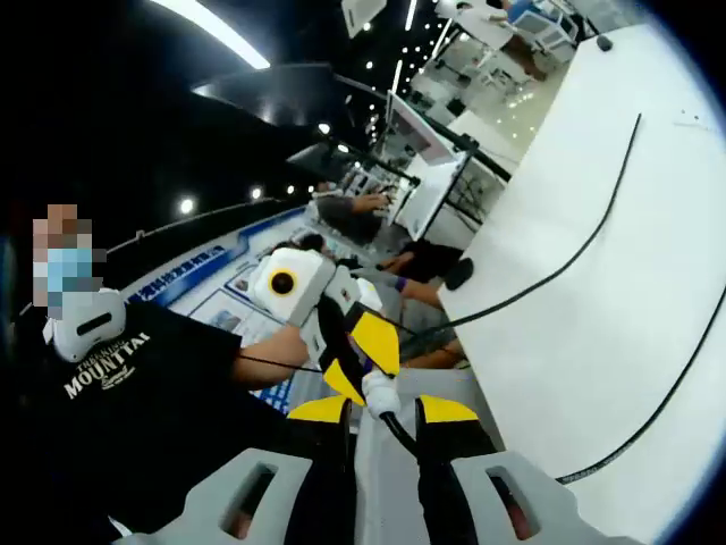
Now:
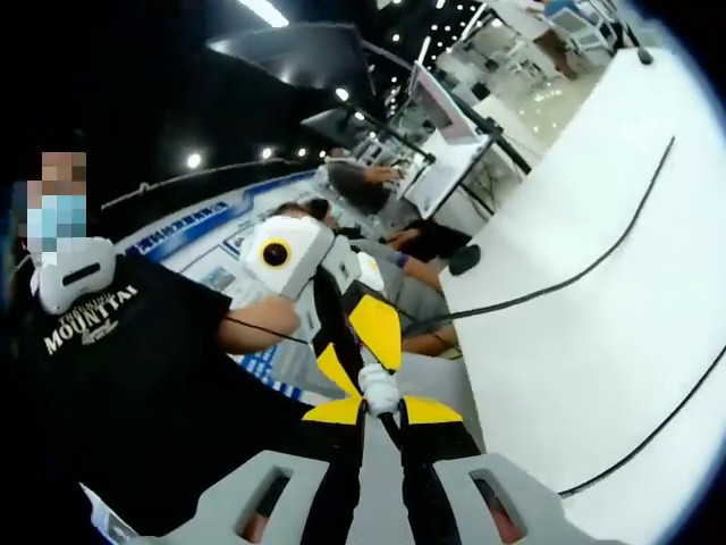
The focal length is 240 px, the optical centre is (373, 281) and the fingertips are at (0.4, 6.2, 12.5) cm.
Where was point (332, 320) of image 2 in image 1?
[336, 339]
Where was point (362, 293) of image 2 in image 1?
[362, 312]
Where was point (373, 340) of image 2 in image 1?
[373, 349]
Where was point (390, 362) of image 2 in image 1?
[390, 367]
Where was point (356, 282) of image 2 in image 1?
[357, 303]
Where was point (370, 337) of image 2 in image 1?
[370, 347]
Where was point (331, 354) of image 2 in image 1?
[336, 368]
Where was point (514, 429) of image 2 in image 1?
[527, 423]
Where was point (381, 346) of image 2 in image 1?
[380, 354]
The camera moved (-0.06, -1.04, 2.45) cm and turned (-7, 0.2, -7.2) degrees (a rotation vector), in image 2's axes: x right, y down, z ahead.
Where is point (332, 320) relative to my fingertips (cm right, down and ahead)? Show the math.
In image 1: (336, 339)
Lens distortion: small
Without the rotation = (336, 339) rotated by (7, -0.2, 7.2) degrees = (331, 304)
Shift in y = 304 - 320 = -16 px
Pixels from centre = 304 - 281 = 23 px
Depth = (focal length × move down - pixels from centre × move ahead) / shift = (240 × (-1.04) - 23 × 2.45) / (-16) = (-249.6 - 56.35) / (-16) = -305.95 / (-16) = 19.1 cm
Right of the camera = (x - centre x) × depth / focal length = (332 - 373) × 19.1 / 240 = -3.3 cm
Down from the camera = (y - centre y) × depth / focal length = (320 - 281) × 19.1 / 240 = 3.1 cm
From the fingertips = (right, down, depth) - fingertips = (-3.3, 3.1, 19.1) - (0.4, 6.2, 12.5) = (-3.7, -3.1, 6.6) cm
Between the fingers? no
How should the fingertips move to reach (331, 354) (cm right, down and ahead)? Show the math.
In image 1: (336, 368)
Lens distortion: small
Without the rotation = (336, 368) rotated by (7, -0.2, 7.2) degrees = (328, 331)
Shift in y = 331 - 354 = -23 px
Pixels from centre = 331 - 281 = 50 px
Depth = (focal length × move down - pixels from centre × move ahead) / shift = (240 × (-1.04) - 50 × 2.45) / (-23) = (-249.6 - 122.5) / (-23) = -372.1 / (-23) = 16.2 cm
Right of the camera ≈ -2.9 cm
Down from the camera ≈ 5.1 cm
From the fingertips = (right, down, depth) - fingertips = (-2.9, 5.1, 16.2) - (0.4, 6.2, 12.5) = (-3.3, -1.1, 3.7) cm
Between the fingers? no
